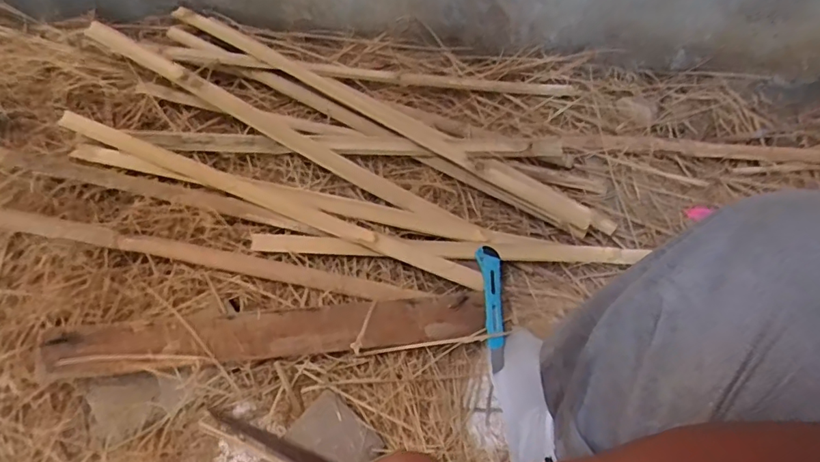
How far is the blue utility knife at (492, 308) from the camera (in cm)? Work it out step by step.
Opposite edges: (486, 245), (502, 367)
Actual size parallel to the image plane: about 17.3 cm
Size in pixels = sqrt((502 - 486)^2 + (367 - 245)^2) = 123 px
Focal length: about 520 px
Depth = focal length * actual size / size in pixels = 520 * 17.3 / 123 = 73.1 cm
